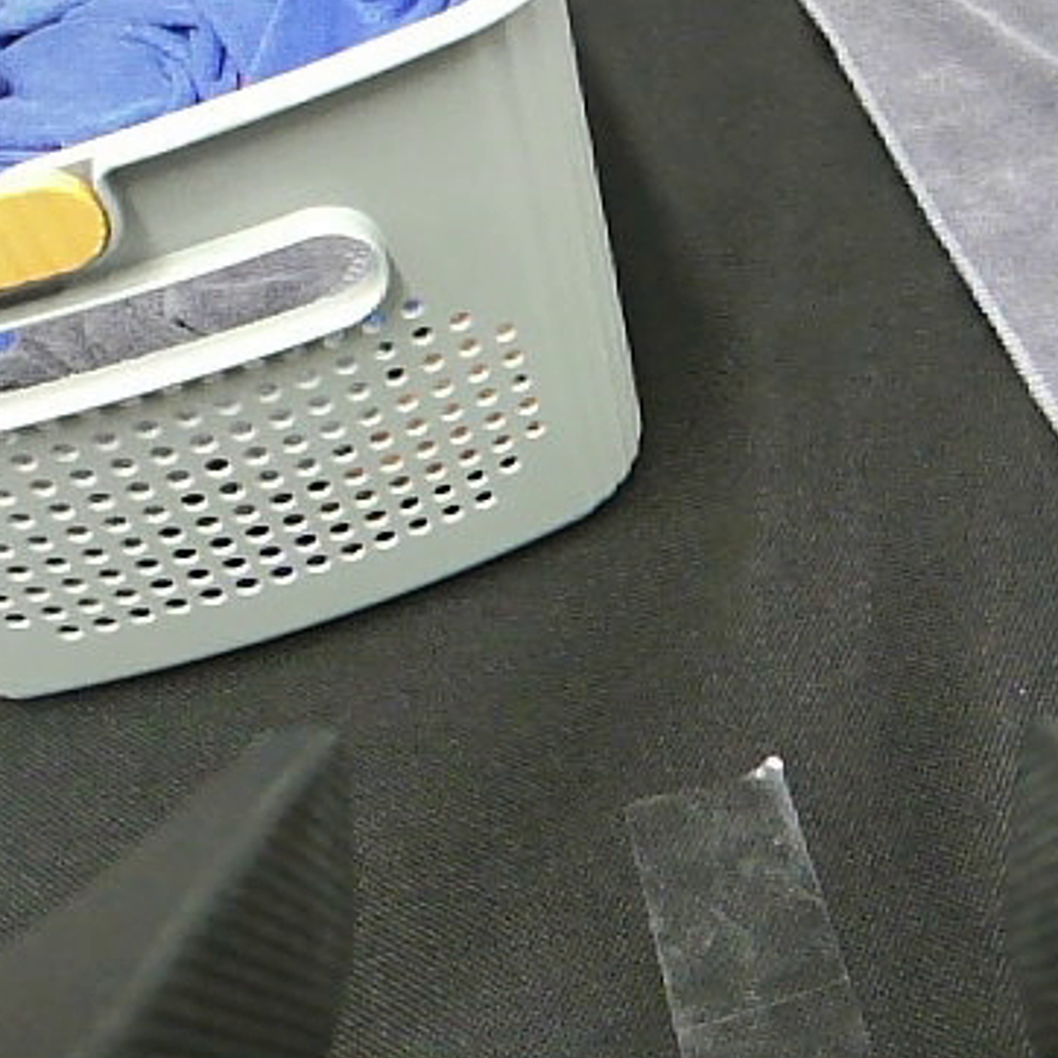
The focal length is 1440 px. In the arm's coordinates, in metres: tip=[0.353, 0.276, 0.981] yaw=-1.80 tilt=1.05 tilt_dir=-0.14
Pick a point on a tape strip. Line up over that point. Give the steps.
Tape strip: at (758, 983)
Spot straight below the gripper: below the image
Offset right in the image ~ -0.011 m
Offset up in the image ~ 0.071 m
Image right, in the arm's axes = (cos(yaw), sin(yaw)) = (cos(-1.80), sin(-1.80)) = (-0.227, -0.974)
Image up, in the arm's axes = (-sin(yaw), cos(yaw)) = (0.974, -0.227)
Move = offset right * image right + offset up * image up = -0.011 * (-0.227, -0.974) + 0.071 * (0.974, -0.227) = (0.072, -0.005) m
Target = tip + move = (0.353, 0.276) + (0.072, -0.005) = (0.425, 0.271) m
Distance to move = sqrt(0.072**2 + (-0.005)**2) = 0.072 m
Lined up before the move (within 0.02 m)? 0.072 >= 0.02, so no
